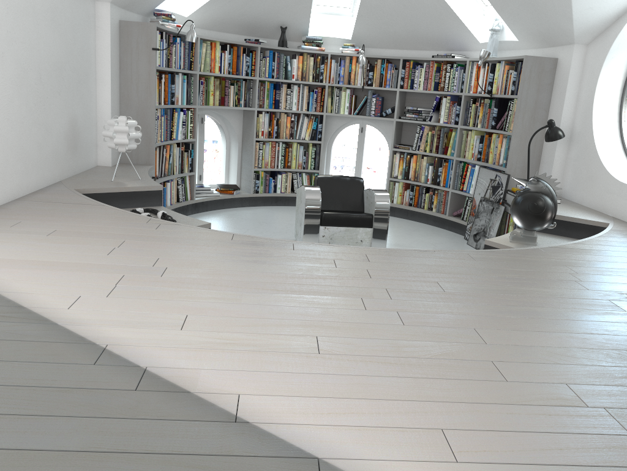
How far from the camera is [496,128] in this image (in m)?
6.06

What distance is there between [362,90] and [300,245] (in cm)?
481

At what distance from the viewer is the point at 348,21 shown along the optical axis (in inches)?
281

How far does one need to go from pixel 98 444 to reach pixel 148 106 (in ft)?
14.9

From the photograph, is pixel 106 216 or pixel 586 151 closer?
pixel 106 216

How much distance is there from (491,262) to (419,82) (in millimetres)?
4297

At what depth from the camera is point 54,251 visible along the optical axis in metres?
2.60

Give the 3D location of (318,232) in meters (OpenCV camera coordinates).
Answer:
(0.04, 0.13, 5.10)

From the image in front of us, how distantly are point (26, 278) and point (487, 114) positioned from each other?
17.1ft

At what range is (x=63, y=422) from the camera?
1.33 meters

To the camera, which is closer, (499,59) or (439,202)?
(499,59)

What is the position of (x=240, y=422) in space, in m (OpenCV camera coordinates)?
(-0.19, 0.52, 1.39)

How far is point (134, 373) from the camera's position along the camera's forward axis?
5.17 ft

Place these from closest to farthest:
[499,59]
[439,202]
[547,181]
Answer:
[547,181] → [499,59] → [439,202]

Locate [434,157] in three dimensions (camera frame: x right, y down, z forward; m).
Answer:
(1.57, -0.80, 7.04)

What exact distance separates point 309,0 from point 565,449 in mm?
6095

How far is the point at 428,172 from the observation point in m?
6.90

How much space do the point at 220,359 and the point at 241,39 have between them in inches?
234

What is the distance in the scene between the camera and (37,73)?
3791 millimetres

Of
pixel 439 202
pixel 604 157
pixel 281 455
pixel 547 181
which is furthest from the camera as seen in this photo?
pixel 439 202

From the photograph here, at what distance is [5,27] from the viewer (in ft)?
10.9

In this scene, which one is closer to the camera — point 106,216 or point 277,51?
point 106,216

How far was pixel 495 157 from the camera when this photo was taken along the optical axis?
605cm
